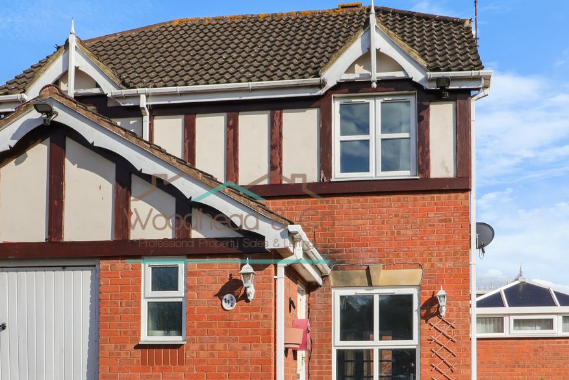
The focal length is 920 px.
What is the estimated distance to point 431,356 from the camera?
1542 centimetres

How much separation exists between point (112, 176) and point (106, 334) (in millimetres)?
2135

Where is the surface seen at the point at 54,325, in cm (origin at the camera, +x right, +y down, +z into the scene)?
(-315, 185, 1251)

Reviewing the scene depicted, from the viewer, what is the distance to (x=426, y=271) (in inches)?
611

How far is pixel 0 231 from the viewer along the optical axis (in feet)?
41.6

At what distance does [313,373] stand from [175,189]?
197 inches

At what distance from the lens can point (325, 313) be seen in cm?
1572

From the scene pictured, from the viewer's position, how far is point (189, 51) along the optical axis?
58.7 ft

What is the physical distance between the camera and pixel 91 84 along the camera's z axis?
1672cm

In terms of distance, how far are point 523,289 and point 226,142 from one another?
12613 millimetres

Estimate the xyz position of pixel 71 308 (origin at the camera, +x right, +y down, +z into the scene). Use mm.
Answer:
(-2930, 1628, 12524)

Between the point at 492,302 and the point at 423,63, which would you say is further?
the point at 492,302

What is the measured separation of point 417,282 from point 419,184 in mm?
1631

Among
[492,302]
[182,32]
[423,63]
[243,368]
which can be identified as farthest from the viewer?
[492,302]

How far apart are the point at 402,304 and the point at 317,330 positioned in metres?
1.48

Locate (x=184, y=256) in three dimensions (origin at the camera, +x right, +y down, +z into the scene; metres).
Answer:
(-1.33, 0.89, 12.26)

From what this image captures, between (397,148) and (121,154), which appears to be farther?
(397,148)

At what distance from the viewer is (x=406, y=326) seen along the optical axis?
15.6 meters

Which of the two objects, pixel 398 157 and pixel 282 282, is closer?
pixel 282 282

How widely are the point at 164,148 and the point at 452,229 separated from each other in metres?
5.10

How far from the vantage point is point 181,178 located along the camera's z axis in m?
12.1

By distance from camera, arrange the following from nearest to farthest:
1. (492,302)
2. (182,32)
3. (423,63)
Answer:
(423,63)
(182,32)
(492,302)

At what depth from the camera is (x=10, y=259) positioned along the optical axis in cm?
1267
